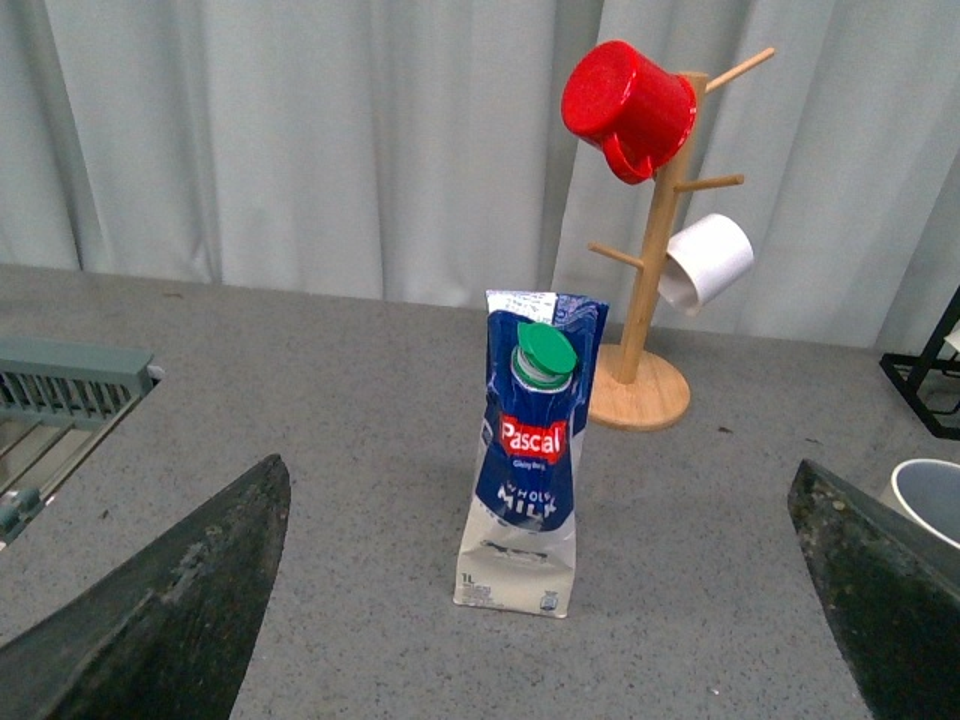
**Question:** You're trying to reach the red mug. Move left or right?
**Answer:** Right.

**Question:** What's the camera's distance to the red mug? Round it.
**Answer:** ~40 cm.

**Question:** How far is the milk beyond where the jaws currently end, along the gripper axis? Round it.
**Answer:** ~15 cm.

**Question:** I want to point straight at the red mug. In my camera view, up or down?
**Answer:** Up.

